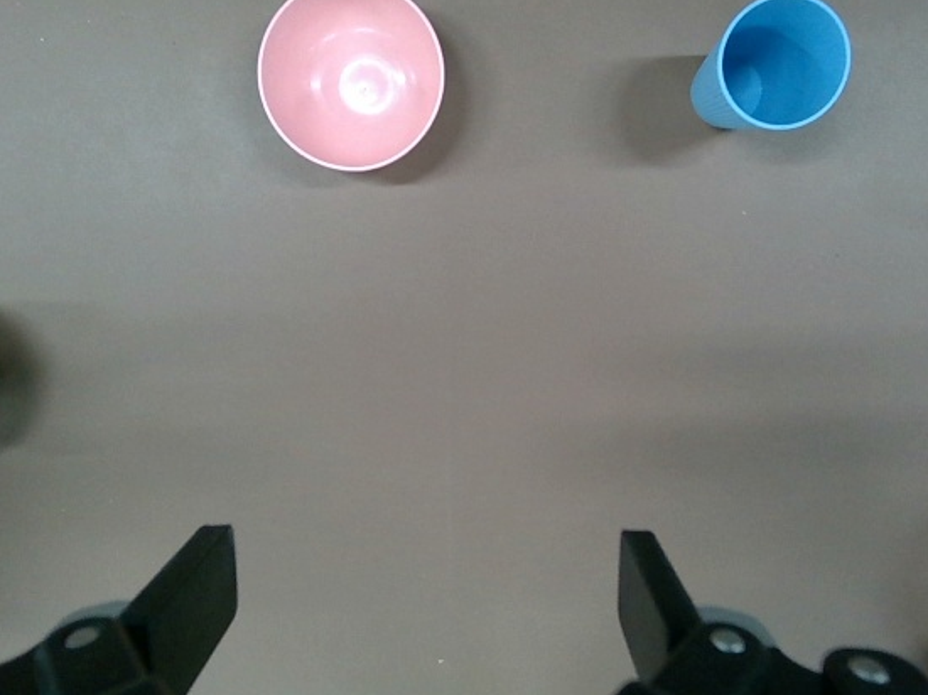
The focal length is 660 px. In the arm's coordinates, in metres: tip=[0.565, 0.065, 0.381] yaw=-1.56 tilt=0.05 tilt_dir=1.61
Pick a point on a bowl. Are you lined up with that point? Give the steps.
Bowl: pixel (350, 54)
Spot straight below the gripper: (480, 324)
Offset right in the picture ≈ -0.099 m
Offset up in the picture ≈ 0.213 m
Picture right, in the arm's axes = (cos(yaw), sin(yaw)) = (cos(-1.56), sin(-1.56)) = (0.011, -1.000)
Picture up, in the arm's axes = (-sin(yaw), cos(yaw)) = (1.000, 0.011)
Move = offset right × picture right + offset up × picture up = -0.099 × (0.011, -1.000) + 0.213 × (1.000, 0.011) = (0.212, 0.101) m
Goal = tip + move = (0.565, 0.065) + (0.212, 0.101) = (0.777, 0.166) m
Distance to move = √(0.212² + 0.101²) = 0.235 m
Lined up (within 0.02 m)? 0.235 ≥ 0.02, so no
